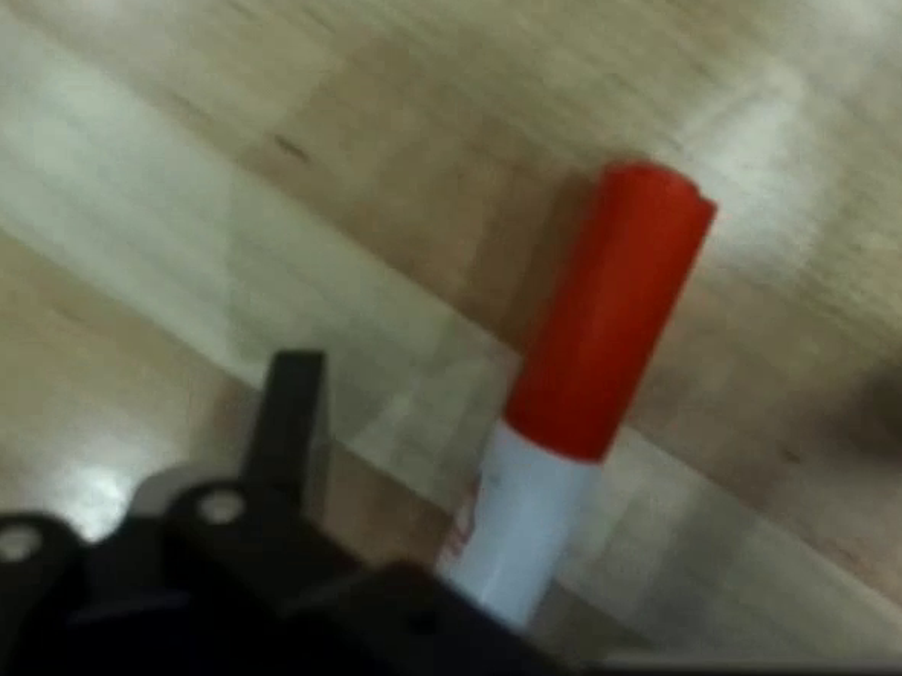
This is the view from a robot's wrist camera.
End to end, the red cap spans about 42 mm.
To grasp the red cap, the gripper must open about 16 mm.
